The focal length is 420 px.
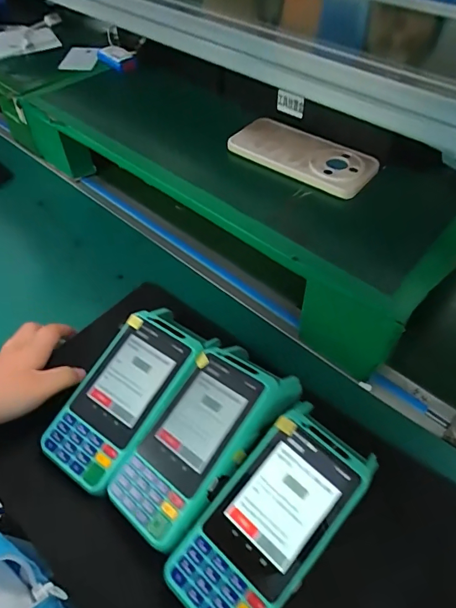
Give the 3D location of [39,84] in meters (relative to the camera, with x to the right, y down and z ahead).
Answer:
(-0.279, -0.323, 0.617)

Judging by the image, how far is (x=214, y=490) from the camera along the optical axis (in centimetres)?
31.2

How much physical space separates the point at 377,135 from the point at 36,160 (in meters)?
0.557

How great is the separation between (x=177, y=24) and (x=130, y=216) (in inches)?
9.63

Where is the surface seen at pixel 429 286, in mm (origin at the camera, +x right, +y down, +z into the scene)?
(183, -16, 379)

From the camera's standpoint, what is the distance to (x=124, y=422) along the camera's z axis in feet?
1.162

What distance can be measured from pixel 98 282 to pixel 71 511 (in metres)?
0.303

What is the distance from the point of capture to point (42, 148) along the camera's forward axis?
2.177ft

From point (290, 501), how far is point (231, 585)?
6.6cm

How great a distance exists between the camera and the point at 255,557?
0.940 feet

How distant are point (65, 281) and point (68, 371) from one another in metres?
0.218

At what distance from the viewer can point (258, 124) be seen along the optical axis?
520mm

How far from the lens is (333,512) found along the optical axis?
289 mm

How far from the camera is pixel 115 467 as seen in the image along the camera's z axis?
13.40 inches

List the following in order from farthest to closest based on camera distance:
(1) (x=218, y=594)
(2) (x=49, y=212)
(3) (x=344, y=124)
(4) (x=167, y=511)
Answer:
1. (2) (x=49, y=212)
2. (3) (x=344, y=124)
3. (4) (x=167, y=511)
4. (1) (x=218, y=594)

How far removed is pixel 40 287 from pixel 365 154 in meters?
0.444

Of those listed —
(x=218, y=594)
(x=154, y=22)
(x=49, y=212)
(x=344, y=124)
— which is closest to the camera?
(x=218, y=594)

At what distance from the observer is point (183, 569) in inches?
11.27

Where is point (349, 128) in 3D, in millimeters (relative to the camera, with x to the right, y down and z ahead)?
(134, -195, 463)

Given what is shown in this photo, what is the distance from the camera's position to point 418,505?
1.144ft

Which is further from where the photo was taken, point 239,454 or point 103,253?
point 103,253

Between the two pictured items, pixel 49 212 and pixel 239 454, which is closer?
pixel 239 454

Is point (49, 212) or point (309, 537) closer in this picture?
point (309, 537)
